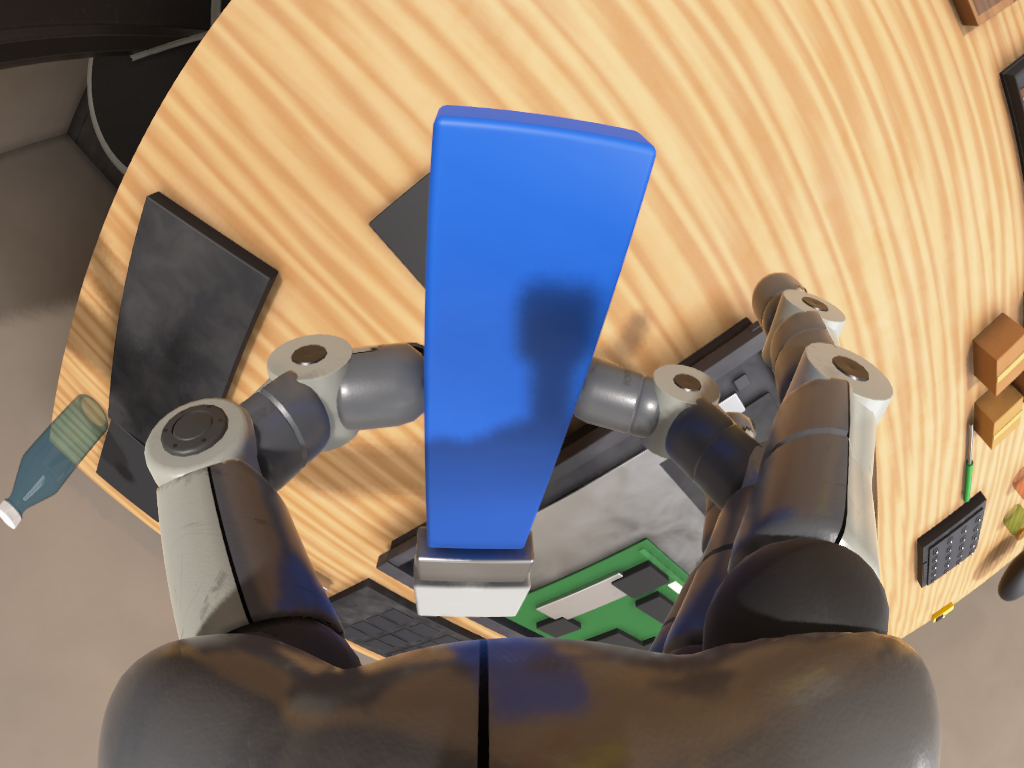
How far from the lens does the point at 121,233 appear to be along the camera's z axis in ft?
1.161

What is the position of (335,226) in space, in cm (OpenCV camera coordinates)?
(-15.2, -13.5, 36.7)

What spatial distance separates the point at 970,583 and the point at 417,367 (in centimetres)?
177.7

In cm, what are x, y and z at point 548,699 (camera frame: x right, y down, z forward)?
(0.3, 2.2, 2.8)

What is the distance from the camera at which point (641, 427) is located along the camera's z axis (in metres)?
0.132

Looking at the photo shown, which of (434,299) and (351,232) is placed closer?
(434,299)

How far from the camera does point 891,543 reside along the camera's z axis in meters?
0.659

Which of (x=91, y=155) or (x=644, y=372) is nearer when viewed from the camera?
(x=644, y=372)

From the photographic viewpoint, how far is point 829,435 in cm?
6.2

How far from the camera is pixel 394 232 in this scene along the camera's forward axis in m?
0.362

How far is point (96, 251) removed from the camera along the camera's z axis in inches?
14.23

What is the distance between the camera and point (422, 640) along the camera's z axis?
2.464 feet

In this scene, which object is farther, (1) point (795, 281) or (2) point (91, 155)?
(2) point (91, 155)

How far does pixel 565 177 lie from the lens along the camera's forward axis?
8.7 centimetres

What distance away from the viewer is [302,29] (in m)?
0.269

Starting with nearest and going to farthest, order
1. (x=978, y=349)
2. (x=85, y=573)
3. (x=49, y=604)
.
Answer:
(x=978, y=349), (x=49, y=604), (x=85, y=573)

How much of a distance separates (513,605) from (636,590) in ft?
1.335

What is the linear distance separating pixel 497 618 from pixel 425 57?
2.297 ft

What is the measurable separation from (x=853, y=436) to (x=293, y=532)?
10.6 centimetres

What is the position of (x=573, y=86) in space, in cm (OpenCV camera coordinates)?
(4.7, -22.6, 30.4)

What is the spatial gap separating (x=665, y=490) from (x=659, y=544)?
0.341 feet

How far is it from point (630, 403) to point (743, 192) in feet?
1.046

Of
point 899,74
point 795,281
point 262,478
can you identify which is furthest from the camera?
point 899,74
